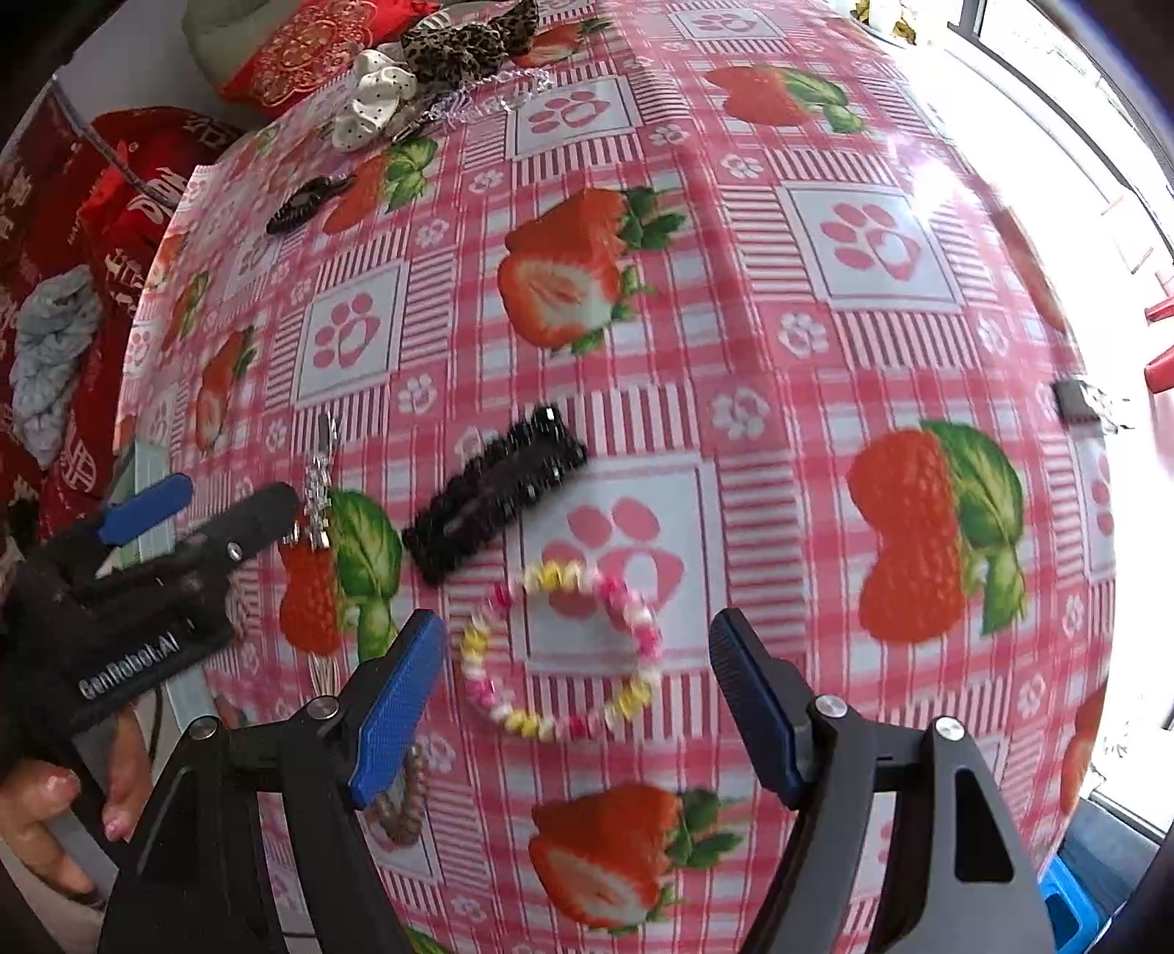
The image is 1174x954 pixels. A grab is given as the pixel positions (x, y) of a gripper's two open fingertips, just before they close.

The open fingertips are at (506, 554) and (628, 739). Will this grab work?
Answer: Yes

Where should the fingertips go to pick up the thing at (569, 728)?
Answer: [[490, 572], [630, 737]]

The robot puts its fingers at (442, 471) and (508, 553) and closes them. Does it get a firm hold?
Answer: Yes

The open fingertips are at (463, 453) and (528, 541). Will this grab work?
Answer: Yes

